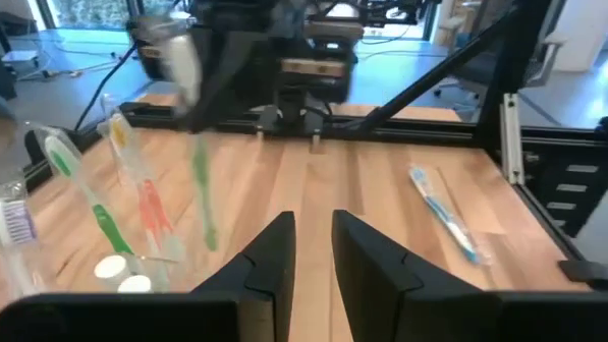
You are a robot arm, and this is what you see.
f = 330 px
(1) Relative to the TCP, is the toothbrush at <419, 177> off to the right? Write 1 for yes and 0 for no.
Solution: 1
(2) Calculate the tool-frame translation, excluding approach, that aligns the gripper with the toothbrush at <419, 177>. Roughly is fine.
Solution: right: 19cm, down: 14cm
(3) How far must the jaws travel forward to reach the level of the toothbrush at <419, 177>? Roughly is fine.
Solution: 37cm
